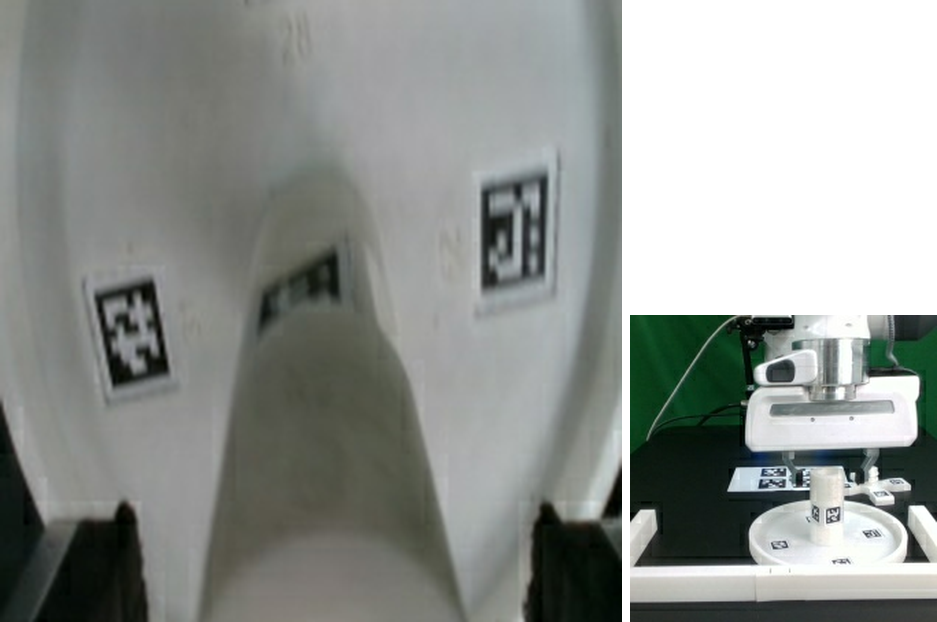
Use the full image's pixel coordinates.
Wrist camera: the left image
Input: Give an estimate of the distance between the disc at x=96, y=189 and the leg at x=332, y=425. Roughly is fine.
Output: 110 millimetres.
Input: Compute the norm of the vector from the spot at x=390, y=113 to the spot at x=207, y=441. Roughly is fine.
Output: 92 millimetres.
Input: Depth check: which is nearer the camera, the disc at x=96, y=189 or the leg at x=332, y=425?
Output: The leg.
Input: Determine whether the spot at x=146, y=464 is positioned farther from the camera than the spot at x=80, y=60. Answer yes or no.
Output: Yes.
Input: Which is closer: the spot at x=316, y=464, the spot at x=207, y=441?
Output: The spot at x=316, y=464.
